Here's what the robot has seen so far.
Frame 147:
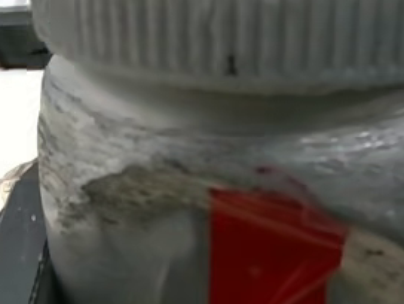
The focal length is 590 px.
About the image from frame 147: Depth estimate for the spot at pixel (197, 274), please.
6 cm.
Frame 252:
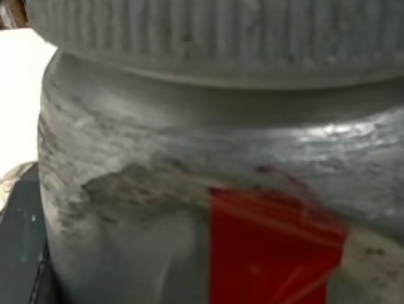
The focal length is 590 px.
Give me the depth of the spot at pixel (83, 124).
6 cm.
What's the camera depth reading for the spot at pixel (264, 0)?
5 cm.
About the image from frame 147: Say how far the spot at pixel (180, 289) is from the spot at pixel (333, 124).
2 cm.
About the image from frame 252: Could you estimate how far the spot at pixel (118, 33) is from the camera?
5 cm.
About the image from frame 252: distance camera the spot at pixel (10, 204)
7 cm.
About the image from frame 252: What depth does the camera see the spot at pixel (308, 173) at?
5 cm.
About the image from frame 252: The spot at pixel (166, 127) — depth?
5 cm.
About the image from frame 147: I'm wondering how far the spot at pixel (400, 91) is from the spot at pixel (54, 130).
3 cm.
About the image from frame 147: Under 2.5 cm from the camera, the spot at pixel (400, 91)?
No.
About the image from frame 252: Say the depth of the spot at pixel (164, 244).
6 cm.
